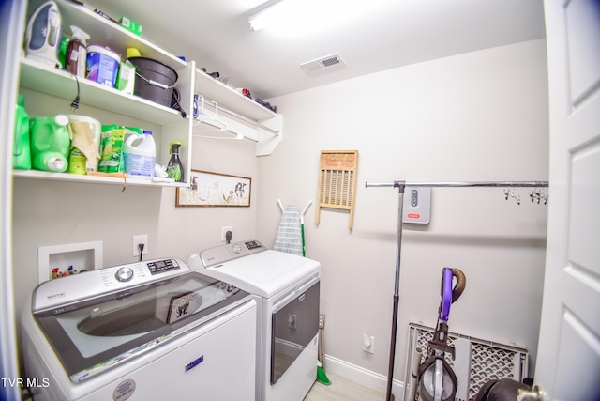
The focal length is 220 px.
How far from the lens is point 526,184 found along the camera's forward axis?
1.16m

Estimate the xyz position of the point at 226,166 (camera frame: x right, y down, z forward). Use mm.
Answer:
(-680, -312, 2043)

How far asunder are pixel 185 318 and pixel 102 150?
88 centimetres

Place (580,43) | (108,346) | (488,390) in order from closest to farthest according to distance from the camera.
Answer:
(580,43)
(108,346)
(488,390)

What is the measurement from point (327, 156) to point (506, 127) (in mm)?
1243

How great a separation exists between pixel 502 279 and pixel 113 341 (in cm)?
209

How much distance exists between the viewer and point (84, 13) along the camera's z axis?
94cm

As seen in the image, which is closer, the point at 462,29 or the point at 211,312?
the point at 211,312

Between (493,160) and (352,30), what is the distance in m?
1.25

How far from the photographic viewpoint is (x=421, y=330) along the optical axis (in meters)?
1.63

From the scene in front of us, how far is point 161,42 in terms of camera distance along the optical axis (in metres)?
1.51

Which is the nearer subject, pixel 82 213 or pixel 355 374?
pixel 82 213

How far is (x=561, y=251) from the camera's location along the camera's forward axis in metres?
0.68

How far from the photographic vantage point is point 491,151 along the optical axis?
1.49m

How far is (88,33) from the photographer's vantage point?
1.06 m

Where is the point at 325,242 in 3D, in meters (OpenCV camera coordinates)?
(0.24, 0.39, 2.04)

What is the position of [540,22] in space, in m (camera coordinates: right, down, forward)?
(1.34, -0.99, 1.23)

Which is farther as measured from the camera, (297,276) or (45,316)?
(297,276)

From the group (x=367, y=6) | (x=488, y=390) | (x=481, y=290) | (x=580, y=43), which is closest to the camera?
(x=580, y=43)

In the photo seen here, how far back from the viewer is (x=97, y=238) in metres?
1.26

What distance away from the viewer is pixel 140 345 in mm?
756

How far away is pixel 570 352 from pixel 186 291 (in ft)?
4.93

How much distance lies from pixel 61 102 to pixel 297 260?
1.65 meters
